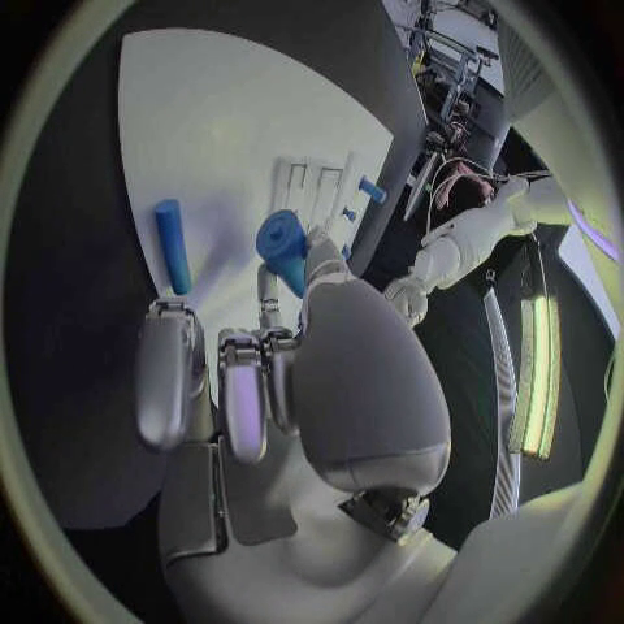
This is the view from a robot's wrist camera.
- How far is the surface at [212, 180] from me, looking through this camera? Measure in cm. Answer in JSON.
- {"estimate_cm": 9.2}
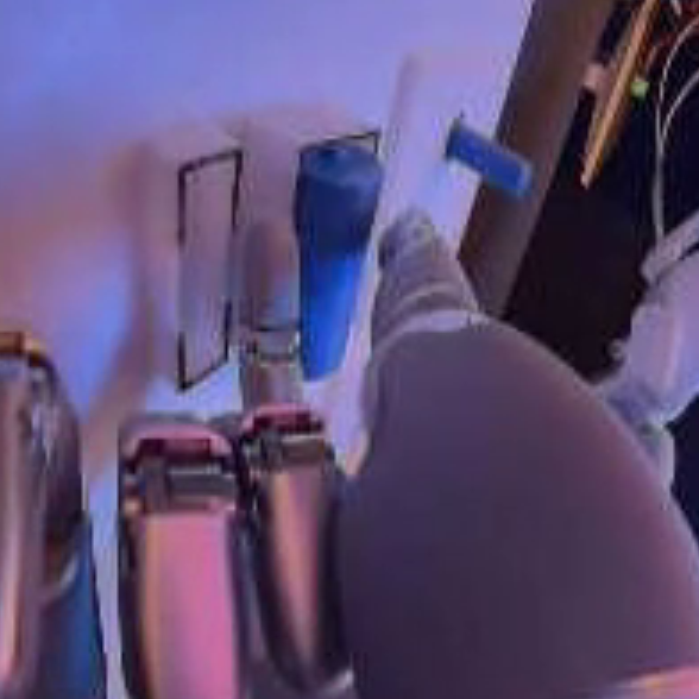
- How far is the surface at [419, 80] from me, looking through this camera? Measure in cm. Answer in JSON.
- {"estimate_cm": 19.8}
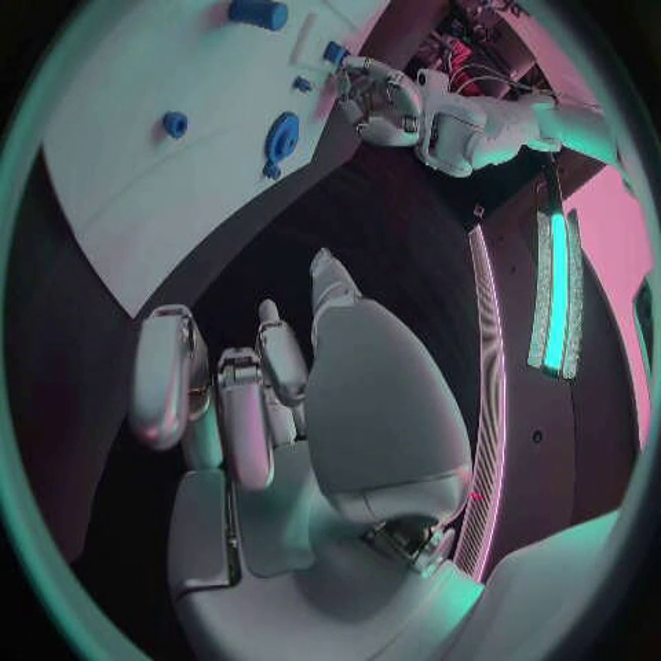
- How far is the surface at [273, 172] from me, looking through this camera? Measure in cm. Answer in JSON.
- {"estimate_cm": 23.1}
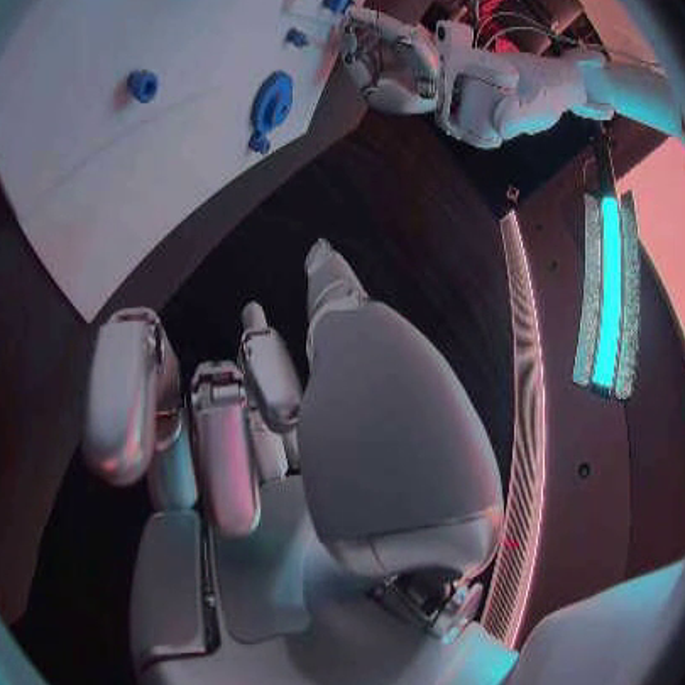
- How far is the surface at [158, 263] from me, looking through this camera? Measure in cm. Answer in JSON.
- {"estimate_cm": 19.1}
